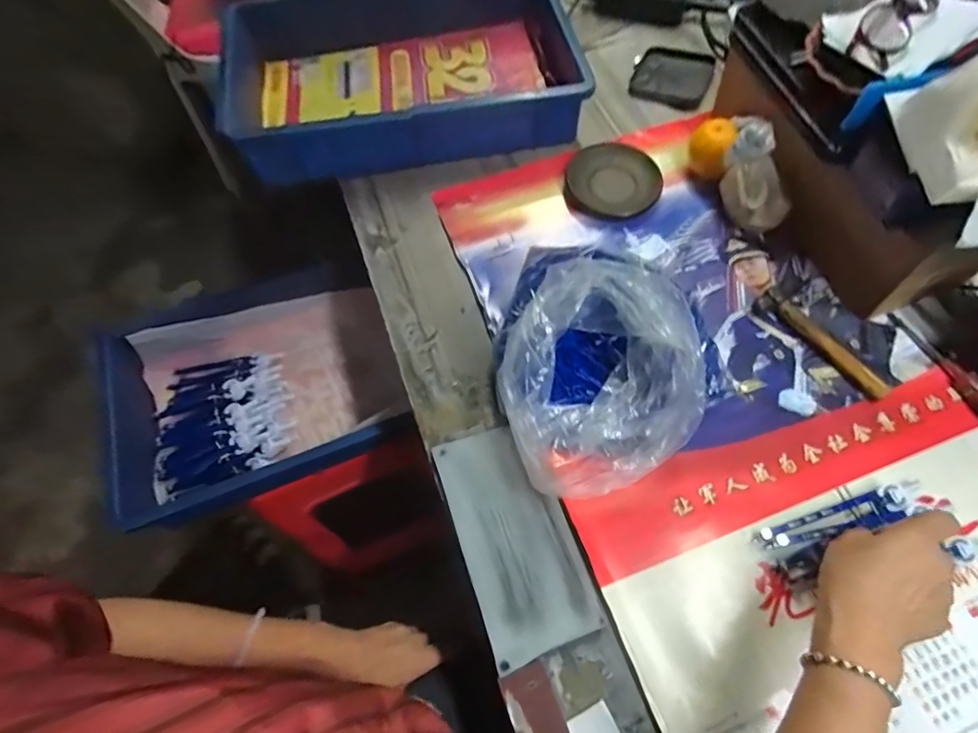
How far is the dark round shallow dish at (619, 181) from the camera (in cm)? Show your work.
Opposite edges: (563, 182), (663, 182)
Actual size ≈ 12.1 cm
Size in pixels = 663 - 563 = 100 px
Focal length ≈ 480 px
Distance from the camera = focal length · actual size / size in pixels = 480 · 12.1 / 100 = 58.1 cm
